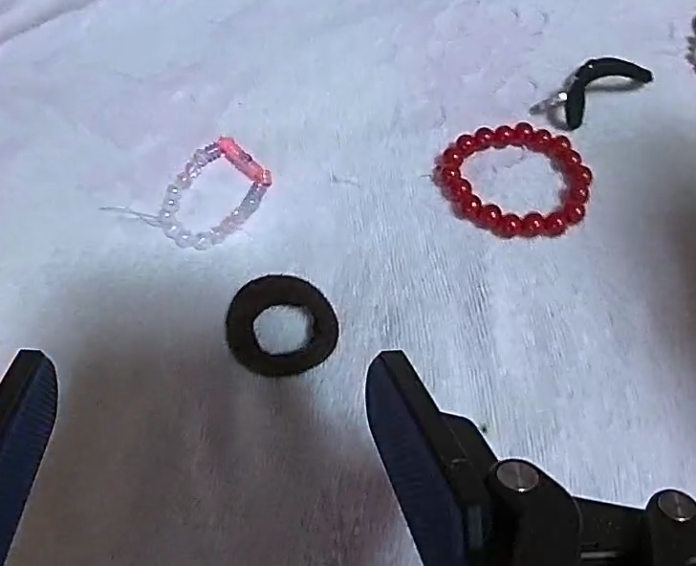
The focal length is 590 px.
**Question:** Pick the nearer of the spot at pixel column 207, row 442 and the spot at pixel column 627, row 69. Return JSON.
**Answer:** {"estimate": "spot at pixel column 207, row 442"}

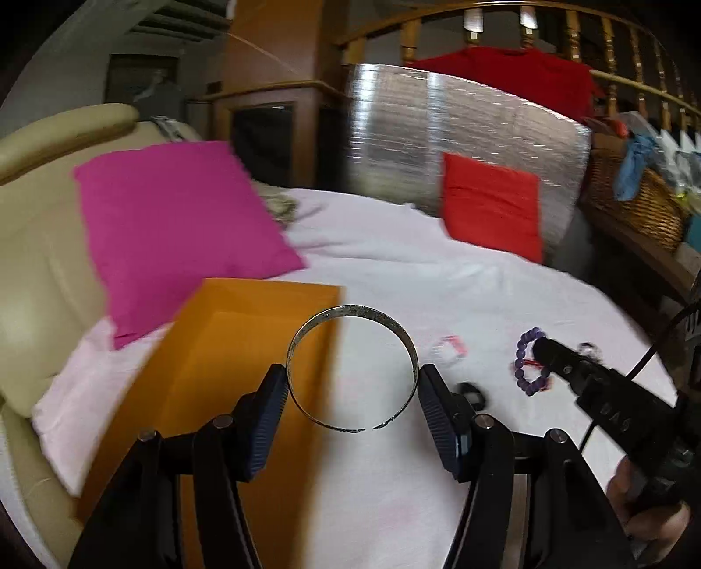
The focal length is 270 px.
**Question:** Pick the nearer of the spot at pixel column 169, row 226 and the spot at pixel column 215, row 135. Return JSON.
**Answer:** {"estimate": "spot at pixel column 169, row 226"}

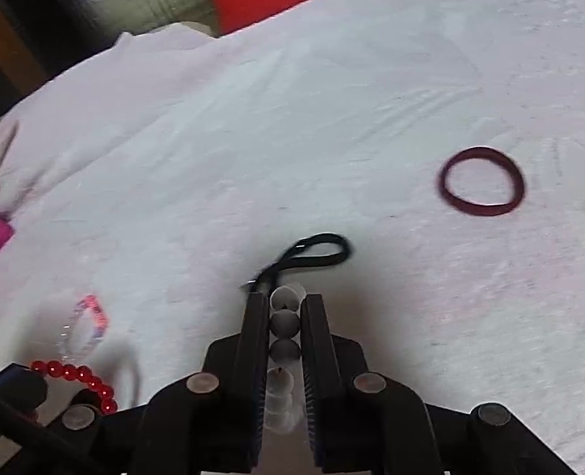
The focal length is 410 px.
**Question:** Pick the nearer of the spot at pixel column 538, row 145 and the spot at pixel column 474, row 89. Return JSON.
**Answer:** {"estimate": "spot at pixel column 538, row 145"}

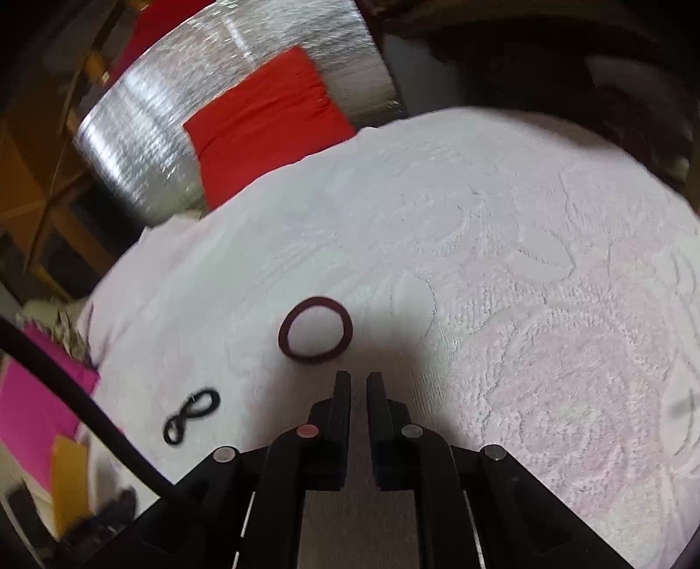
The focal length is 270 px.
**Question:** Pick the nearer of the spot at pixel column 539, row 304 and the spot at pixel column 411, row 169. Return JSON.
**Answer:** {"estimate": "spot at pixel column 539, row 304"}

